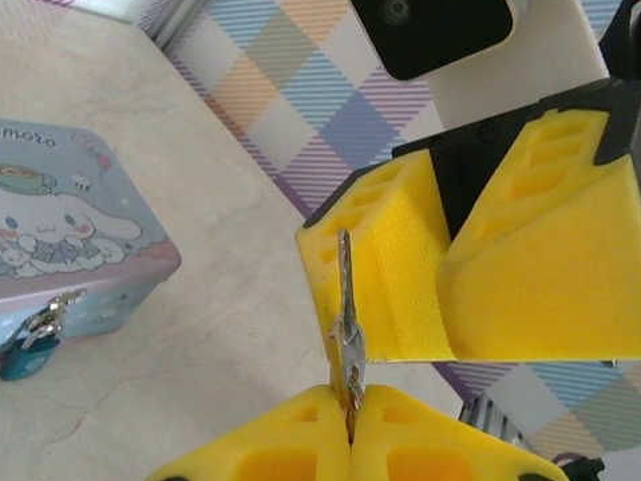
Looking at the key seen at [347, 326] and the cartoon tin seen at [20, 219], the one further back is the cartoon tin.
The depth of the table seen at [196, 339] is 43.0 centimetres.
The Cinnamoroll tin seen at [46, 232] sits 29.5 centimetres from the camera.
Of the spot at pixel [357, 324] and the spot at pixel [174, 342], the more distant from the viewpoint is the spot at pixel [174, 342].
